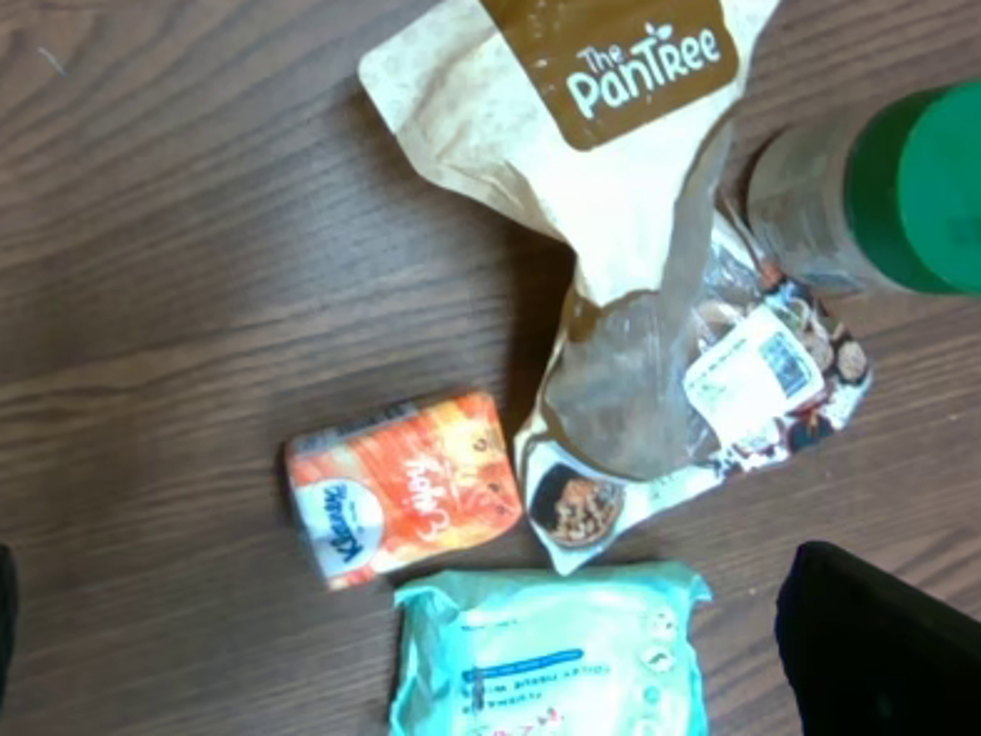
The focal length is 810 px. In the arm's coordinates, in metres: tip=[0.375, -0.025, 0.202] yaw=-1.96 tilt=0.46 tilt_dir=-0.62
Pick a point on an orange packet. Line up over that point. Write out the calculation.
Orange packet: pixel (400, 477)
Spot straight below the gripper: (321, 370)
Error right in the picture ≈ 0.027 m
Error up in the picture ≈ -0.034 m
Picture right, in the arm's axes = (cos(yaw), sin(yaw)) = (cos(-1.96), sin(-1.96)) = (-0.379, -0.925)
Picture up, in the arm's axes = (-sin(yaw), cos(yaw)) = (0.925, -0.379)
Move = error right · picture right + error up · picture up = 0.027 · (-0.379, -0.925) + (-0.034) · (0.925, -0.379) = (-0.042, -0.012) m
Goal = tip + move = (0.375, -0.025) + (-0.042, -0.012) = (0.333, -0.037) m
Length of the move = √((-0.042)² + (-0.012)²) = 0.044 m
Lined up before moving (within 0.02 m)? 0.044 ≥ 0.02, so no
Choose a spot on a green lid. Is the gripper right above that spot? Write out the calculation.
Green lid: pixel (972, 160)
Spot straight below the gripper: (321, 370)
Error right in the picture ≈ 0.191 m
Error up in the picture ≈ 0.073 m
Picture right, in the arm's axes = (cos(yaw), sin(yaw)) = (cos(-1.96), sin(-1.96)) = (-0.379, -0.925)
Picture up, in the arm's axes = (-sin(yaw), cos(yaw)) = (0.925, -0.379)
Move = error right · picture right + error up · picture up = 0.191 · (-0.379, -0.925) + 0.073 · (0.925, -0.379) = (-0.005, -0.204) m
Goal = tip + move = (0.375, -0.025) + (-0.005, -0.204) = (0.370, -0.229) m
Length of the move = √((-0.005)² + (-0.204)²) = 0.204 m
Lined up (within 0.02 m)? 0.204 ≥ 0.02, so no
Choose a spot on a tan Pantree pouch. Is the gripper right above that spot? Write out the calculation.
Tan Pantree pouch: pixel (555, 88)
Spot straight below the gripper: (321, 370)
Error right in the picture ≈ 0.064 m
Error up in the picture ≈ 0.091 m
Picture right, in the arm's axes = (cos(yaw), sin(yaw)) = (cos(-1.96), sin(-1.96)) = (-0.379, -0.925)
Picture up, in the arm's axes = (-sin(yaw), cos(yaw)) = (0.925, -0.379)
Move = error right · picture right + error up · picture up = 0.064 · (-0.379, -0.925) + 0.091 · (0.925, -0.379) = (0.060, -0.094) m
Goal = tip + move = (0.375, -0.025) + (0.060, -0.094) = (0.435, -0.119) m
Length of the move = √(0.060² + (-0.094)²) = 0.112 m
Lined up (within 0.02 m)? 0.112 ≥ 0.02, so no
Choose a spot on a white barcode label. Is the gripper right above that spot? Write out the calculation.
White barcode label: pixel (755, 377)
Spot straight below the gripper: (321, 370)
Error right in the picture ≈ 0.157 m
Error up in the picture ≈ 0.000 m
Picture right, in the arm's axes = (cos(yaw), sin(yaw)) = (cos(-1.96), sin(-1.96)) = (-0.379, -0.925)
Picture up, in the arm's axes = (-sin(yaw), cos(yaw)) = (0.925, -0.379)
Move = error right · picture right + error up · picture up = 0.157 · (-0.379, -0.925) + 0.000 · (0.925, -0.379) = (-0.060, -0.145) m
Goal = tip + move = (0.375, -0.025) + (-0.060, -0.145) = (0.315, -0.170) m
Length of the move = √((-0.060)² + (-0.145)²) = 0.157 m
Lined up (within 0.02 m)? 0.157 ≥ 0.02, so no
